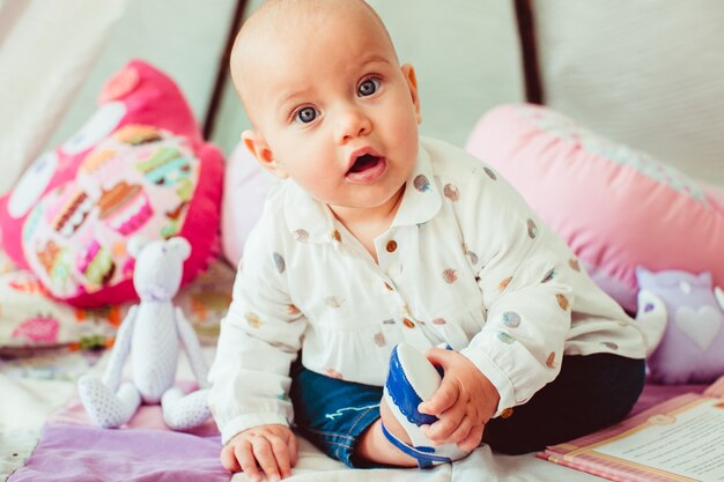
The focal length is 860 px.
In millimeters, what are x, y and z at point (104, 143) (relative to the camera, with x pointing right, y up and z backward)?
(-430, 162, -1431)

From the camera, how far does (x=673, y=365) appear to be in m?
1.16

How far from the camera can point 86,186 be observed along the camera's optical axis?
1365 mm

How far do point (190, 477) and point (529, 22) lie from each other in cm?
114

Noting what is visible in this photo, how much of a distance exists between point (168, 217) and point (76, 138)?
283 millimetres

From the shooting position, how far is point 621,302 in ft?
4.11

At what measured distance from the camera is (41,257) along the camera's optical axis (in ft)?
4.43

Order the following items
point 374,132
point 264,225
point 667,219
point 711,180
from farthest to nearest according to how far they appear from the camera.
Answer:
point 711,180
point 667,219
point 264,225
point 374,132

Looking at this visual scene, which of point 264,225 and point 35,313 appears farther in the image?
point 35,313

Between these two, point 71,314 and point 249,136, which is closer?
point 249,136

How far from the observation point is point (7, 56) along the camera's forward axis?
1428 millimetres

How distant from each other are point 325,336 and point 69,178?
0.60 metres

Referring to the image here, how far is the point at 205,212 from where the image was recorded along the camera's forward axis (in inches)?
55.1

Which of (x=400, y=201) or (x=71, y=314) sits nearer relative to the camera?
(x=400, y=201)

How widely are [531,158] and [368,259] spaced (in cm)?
49

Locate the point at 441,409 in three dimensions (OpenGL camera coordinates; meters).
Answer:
(0.07, -0.16, -0.79)

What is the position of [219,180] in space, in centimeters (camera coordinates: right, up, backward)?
(-24, 10, -146)

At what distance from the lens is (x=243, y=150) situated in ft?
4.84

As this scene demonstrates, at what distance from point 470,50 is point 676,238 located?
633 mm

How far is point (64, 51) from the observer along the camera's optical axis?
4.86 ft

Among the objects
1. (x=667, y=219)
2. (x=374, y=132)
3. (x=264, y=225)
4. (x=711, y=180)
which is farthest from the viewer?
(x=711, y=180)

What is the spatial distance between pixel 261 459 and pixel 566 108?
106cm

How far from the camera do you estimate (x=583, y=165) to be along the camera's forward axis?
1.31 meters
